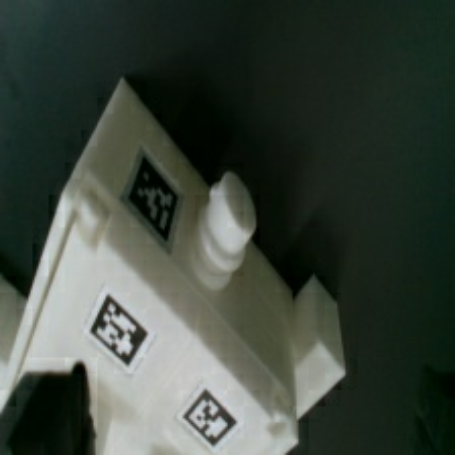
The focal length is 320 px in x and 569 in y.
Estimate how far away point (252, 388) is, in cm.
15.1
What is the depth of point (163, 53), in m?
0.16
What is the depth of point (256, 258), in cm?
18.8
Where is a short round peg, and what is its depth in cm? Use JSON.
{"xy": [226, 220], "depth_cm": 14.0}
